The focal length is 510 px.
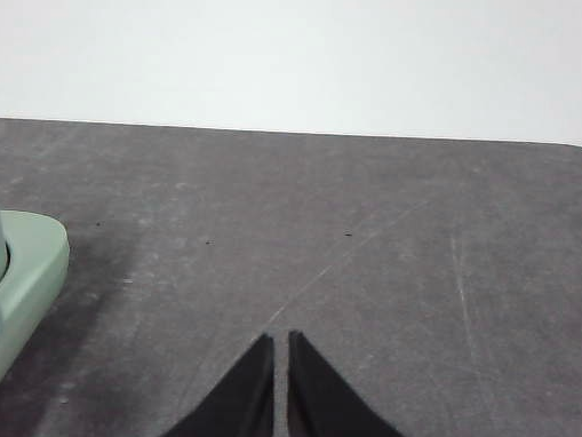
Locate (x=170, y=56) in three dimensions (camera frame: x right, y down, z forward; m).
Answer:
(-0.157, -0.211, 0.675)

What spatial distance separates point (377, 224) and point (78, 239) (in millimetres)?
267

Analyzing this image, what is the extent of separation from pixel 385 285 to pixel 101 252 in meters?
0.229

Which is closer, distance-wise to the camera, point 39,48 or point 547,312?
point 547,312

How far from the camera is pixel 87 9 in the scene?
2.134ft

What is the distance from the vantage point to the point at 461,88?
2.259 ft

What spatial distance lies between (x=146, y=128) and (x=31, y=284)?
449 mm

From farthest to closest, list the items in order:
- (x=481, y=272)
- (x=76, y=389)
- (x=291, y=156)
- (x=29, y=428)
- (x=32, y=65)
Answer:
(x=32, y=65), (x=291, y=156), (x=481, y=272), (x=76, y=389), (x=29, y=428)

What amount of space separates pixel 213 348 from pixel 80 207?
0.237 metres

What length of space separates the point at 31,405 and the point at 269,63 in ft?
1.695

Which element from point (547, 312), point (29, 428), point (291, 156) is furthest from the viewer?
point (291, 156)

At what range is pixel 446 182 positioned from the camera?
58.9cm

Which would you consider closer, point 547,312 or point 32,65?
point 547,312

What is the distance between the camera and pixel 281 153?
64.5cm

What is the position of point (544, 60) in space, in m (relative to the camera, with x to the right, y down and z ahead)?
(0.322, -0.201, 0.670)

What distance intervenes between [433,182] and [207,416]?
21.17 inches

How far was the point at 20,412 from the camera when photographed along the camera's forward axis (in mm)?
270

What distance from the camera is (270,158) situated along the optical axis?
62.6 centimetres

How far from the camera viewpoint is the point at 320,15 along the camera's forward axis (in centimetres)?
65.0

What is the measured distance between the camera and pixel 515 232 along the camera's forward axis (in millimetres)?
487

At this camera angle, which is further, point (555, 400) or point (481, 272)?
point (481, 272)

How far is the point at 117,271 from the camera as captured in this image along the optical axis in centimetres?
39.2

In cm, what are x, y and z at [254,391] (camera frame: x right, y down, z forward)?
(-0.6, 3.1, 9.1)
